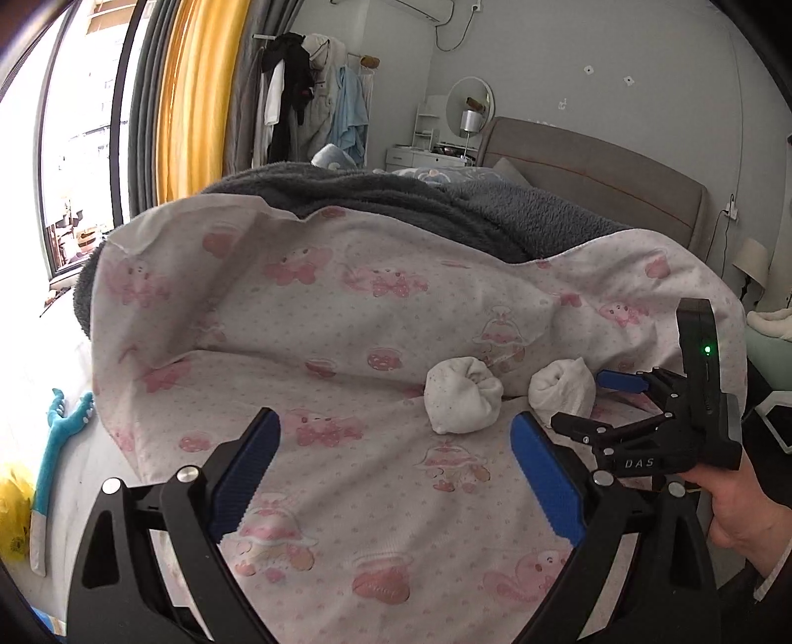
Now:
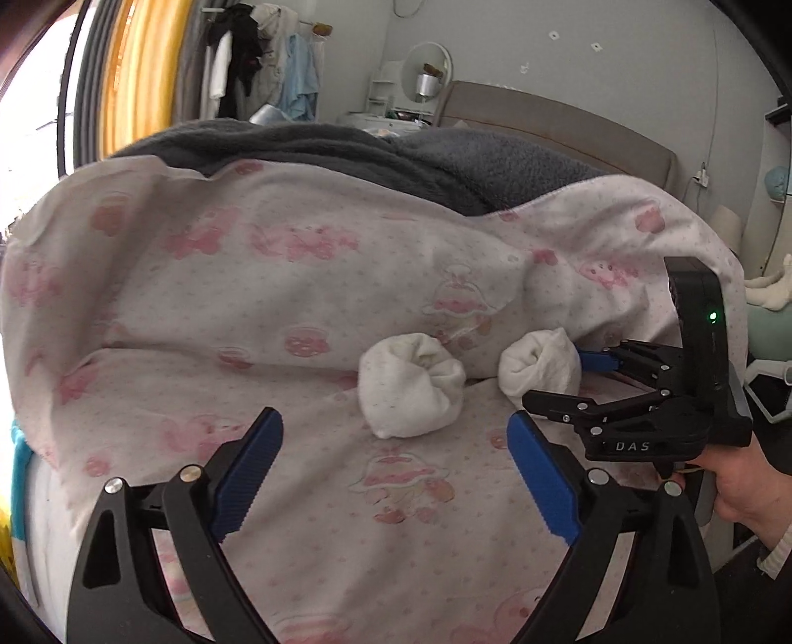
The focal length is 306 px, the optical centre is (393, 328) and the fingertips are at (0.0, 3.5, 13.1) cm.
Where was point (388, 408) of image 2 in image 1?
[447, 409]
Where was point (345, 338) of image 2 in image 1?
[415, 358]
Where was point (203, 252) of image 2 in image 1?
[301, 282]
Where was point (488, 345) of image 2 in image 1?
[522, 369]
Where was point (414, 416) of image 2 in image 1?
[465, 416]
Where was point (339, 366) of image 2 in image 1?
[408, 379]
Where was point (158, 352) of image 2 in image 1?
[252, 358]
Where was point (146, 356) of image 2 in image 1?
[240, 360]
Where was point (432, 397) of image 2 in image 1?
[479, 403]
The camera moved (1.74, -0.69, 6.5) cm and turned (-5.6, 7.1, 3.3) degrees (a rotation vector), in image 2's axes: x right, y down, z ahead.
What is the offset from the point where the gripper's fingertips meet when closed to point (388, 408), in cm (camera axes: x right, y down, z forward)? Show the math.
In image 1: (447, 409)
Lens distortion: small
With the camera's turn undone = (447, 409) rotated by (5.6, -7.1, -3.3) degrees = (411, 375)
Disparity in y = 375 - 408 = -33 px
Pixels from centre = 375 - 328 = 47 px
Depth = (focal length · move down - pixels from centre · move ahead) / disparity = (306 · (-0.69) - 47 · 6.5) / (-33) = (-211.14 - 305.5) / (-33) = -516.64 / (-33) = 15.7 cm
Right of the camera = (x - centre x) · depth / focal length = (388 - 393) · 15.7 / 306 = -0.3 cm
Down from the camera = (y - centre y) · depth / focal length = (408 - 328) · 15.7 / 306 = 4.1 cm
From the fingertips = (right, down, depth) - fingertips = (-0.3, 4.1, 15.7) - (0.0, 3.5, 13.1) = (-0.3, 0.6, 2.6) cm
Between the fingers? no
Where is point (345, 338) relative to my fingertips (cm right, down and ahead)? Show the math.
In image 1: (415, 358)
Lens distortion: small
With the camera's turn undone = (415, 358) rotated by (5.6, -7.1, -3.3) degrees = (378, 328)
Disparity in x = 378 - 345 = 33 px
Pixels from centre = 378 - 393 = -15 px
Depth = (focal length · move right - pixels from centre · move ahead) / disparity = (306 · 1.74 - (-15) · 6.5) / 33 = (532.44 - (-97.5)) / 33 = 629.94 / 33 = 19.1 cm
Right of the camera = (x - centre x) · depth / focal length = (345 - 393) · 19.1 / 306 = -3.0 cm
Down from the camera = (y - centre y) · depth / focal length = (338 - 328) · 19.1 / 306 = 0.6 cm
From the fingertips = (right, down, depth) - fingertips = (-3.0, 0.6, 19.1) - (0.0, 3.5, 13.1) = (-3.0, -2.9, 6.0) cm
Between the fingers? no
